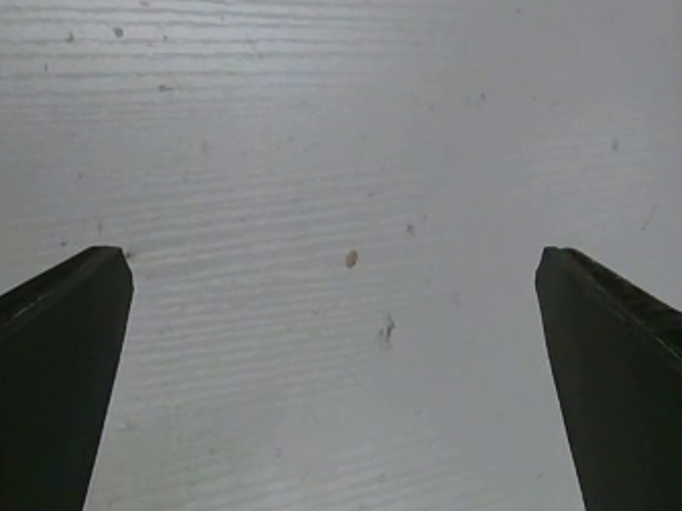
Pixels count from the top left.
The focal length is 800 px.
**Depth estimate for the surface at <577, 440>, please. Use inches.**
5.0 inches

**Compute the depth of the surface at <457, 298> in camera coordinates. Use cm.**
27.6 centimeters

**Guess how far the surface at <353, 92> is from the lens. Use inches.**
10.1 inches

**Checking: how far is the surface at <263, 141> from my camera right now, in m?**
0.241 meters

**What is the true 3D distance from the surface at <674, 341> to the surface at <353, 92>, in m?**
0.176 meters

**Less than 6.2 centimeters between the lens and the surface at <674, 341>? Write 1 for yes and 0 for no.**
0

